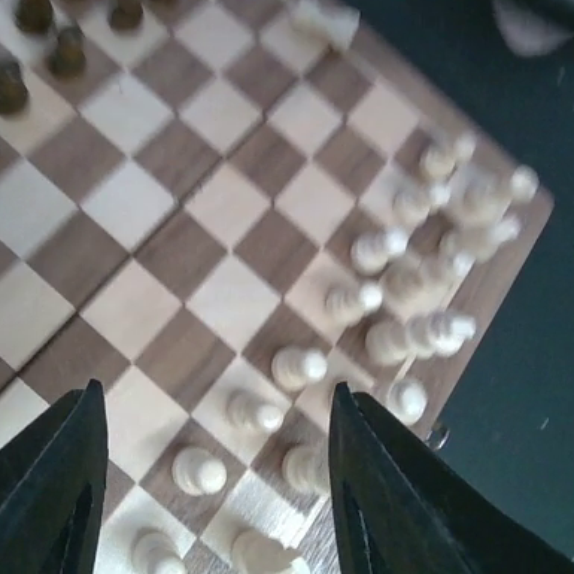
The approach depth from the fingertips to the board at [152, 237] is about 5.5 in.
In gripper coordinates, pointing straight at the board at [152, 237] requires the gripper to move down.
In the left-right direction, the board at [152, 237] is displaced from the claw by 1.1 in left.
